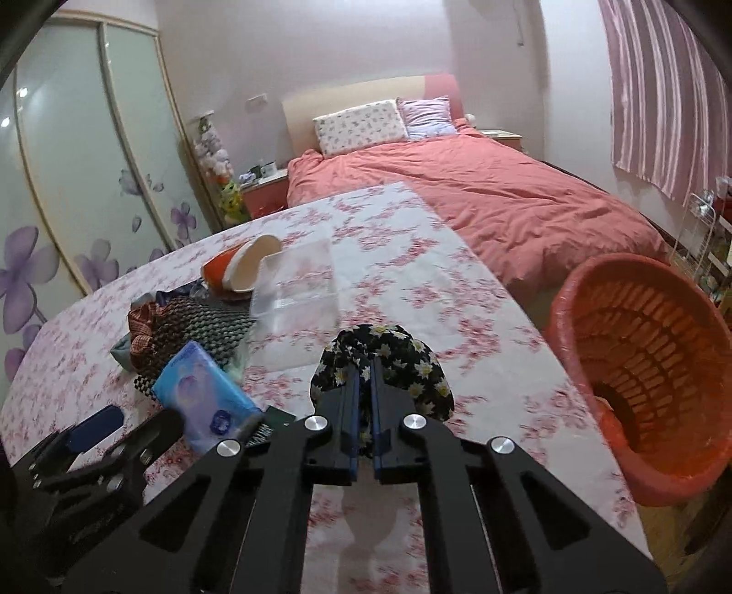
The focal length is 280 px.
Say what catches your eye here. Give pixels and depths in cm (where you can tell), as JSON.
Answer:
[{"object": "black floral cloth", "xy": [403, 357], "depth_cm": 12.6}, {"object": "red basket", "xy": [641, 329]}, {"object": "flowered tablecloth", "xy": [389, 255], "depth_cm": 28.6}, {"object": "blue packet", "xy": [201, 392], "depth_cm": 15.1}, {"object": "orange slatted basket", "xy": [641, 365]}, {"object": "floral tablecloth", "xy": [411, 283], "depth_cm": 24.6}]

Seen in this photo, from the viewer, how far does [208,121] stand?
5.350 ft

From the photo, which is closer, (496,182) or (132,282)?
(132,282)

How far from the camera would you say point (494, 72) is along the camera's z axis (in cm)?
178.2

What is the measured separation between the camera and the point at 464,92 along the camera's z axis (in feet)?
6.253

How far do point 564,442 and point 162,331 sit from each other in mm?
305

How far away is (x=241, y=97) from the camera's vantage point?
5.456 feet

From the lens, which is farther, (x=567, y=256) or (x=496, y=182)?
(x=496, y=182)

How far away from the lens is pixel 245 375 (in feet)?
0.651

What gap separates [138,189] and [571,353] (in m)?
1.956

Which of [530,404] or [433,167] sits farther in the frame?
[433,167]

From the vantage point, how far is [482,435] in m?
0.133

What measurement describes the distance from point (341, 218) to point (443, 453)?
0.358m

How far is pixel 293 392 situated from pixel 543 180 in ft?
4.375

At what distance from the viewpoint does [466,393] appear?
15.6 cm

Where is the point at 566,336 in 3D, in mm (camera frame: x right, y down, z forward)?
(154, 29, 176)

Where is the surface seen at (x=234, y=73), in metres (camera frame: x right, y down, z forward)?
(-1.036, -1.777, 1.511)

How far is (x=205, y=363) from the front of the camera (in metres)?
0.162
